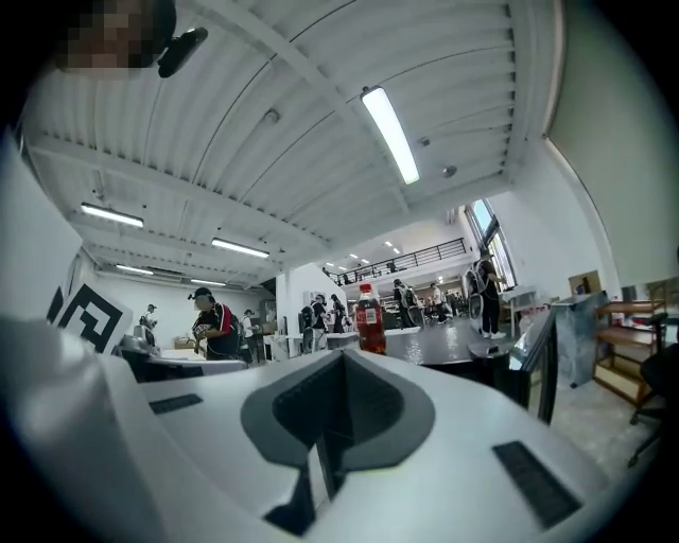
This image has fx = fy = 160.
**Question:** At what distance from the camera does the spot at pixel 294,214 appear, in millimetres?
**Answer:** 2549

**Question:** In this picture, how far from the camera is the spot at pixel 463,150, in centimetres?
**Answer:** 148.4

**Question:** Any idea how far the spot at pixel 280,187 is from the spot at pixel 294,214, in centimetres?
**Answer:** 63.8

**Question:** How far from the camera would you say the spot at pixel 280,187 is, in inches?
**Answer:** 76.3

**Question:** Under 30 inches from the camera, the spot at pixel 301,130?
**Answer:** No.

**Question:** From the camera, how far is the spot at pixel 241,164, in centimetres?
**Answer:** 146.9

